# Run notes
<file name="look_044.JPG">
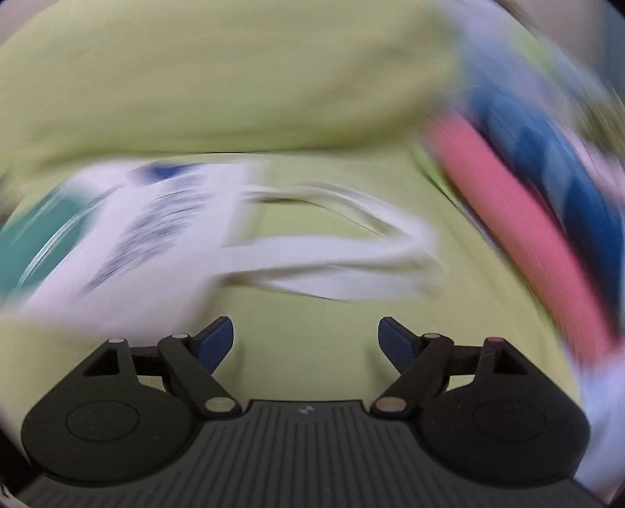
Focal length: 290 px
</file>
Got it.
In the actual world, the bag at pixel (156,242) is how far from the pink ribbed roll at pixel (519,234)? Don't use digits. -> four hundred nineteen millimetres
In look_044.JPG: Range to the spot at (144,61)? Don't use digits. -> three hundred ninety-six millimetres
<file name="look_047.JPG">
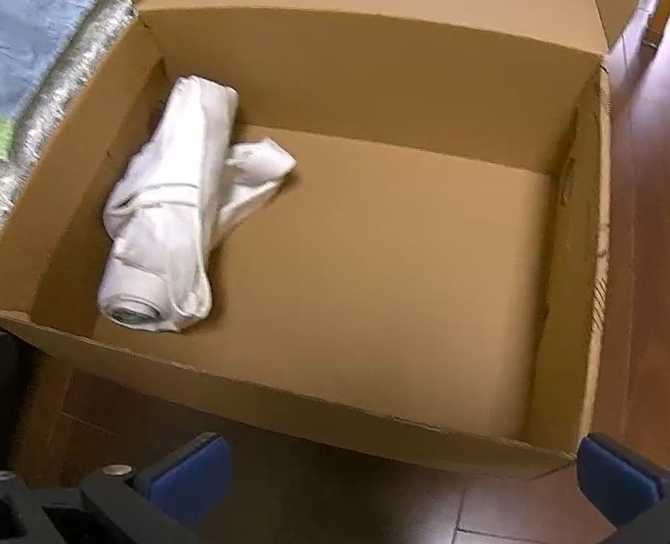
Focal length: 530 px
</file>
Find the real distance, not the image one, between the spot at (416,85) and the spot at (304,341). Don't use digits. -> one hundred seventy-two millimetres
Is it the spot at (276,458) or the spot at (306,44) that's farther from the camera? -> the spot at (276,458)
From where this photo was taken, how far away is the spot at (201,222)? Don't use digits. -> two hundred ninety-two millimetres
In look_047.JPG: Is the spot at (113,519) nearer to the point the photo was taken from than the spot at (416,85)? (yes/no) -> yes
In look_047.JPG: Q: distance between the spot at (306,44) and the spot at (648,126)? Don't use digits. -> four hundred twenty millimetres
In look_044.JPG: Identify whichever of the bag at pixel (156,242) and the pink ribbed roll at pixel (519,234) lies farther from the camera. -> the pink ribbed roll
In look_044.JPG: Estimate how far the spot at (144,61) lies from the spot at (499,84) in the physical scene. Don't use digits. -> six hundred ninety-nine millimetres
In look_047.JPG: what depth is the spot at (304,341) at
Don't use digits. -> three hundred six millimetres
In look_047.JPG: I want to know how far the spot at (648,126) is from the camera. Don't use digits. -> five hundred fifteen millimetres
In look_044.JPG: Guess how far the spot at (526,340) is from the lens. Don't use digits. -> two hundred eight millimetres
